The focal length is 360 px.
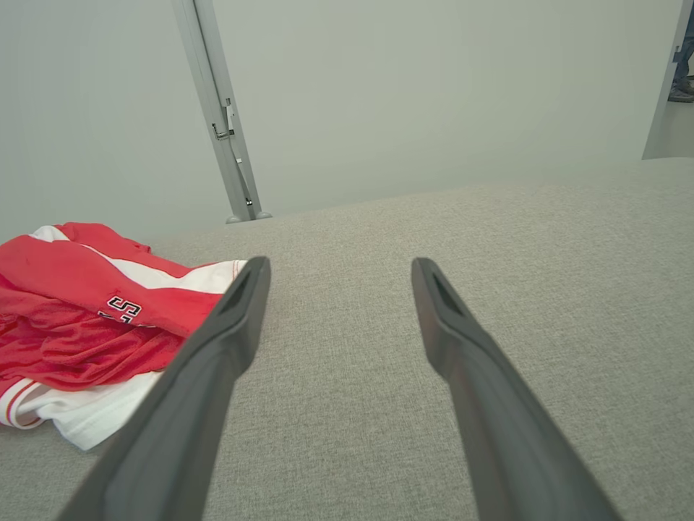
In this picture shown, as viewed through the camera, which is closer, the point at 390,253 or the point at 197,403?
the point at 197,403

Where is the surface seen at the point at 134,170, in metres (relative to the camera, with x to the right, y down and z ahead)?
(-0.436, -0.184, 0.689)

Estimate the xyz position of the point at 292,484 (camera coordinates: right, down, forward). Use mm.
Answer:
(-30, 123, 193)

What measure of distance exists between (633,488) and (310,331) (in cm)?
20.6

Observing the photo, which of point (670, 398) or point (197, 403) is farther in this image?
point (670, 398)

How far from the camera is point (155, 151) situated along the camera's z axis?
678mm

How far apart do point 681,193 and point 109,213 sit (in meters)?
0.958

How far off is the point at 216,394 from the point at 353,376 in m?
0.180

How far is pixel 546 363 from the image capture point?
234 mm

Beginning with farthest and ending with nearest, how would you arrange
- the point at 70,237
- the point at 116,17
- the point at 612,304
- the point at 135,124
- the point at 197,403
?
the point at 135,124 → the point at 116,17 → the point at 70,237 → the point at 612,304 → the point at 197,403

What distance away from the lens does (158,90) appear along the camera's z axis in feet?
2.052

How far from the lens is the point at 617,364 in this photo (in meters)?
0.229

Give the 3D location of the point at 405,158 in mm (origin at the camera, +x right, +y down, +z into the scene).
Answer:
(125, -220, 765)

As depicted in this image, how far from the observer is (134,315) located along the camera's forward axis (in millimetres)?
237

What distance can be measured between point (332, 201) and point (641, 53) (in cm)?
70.2

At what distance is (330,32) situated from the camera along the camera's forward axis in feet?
2.053

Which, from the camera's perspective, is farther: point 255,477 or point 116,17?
point 116,17

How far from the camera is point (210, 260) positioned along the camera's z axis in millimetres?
381

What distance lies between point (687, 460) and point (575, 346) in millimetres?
79

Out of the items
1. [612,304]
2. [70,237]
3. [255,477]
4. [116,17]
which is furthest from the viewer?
[116,17]

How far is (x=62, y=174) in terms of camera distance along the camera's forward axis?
667 millimetres

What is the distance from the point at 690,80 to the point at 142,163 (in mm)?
2933

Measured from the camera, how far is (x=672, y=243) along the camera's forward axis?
325 mm
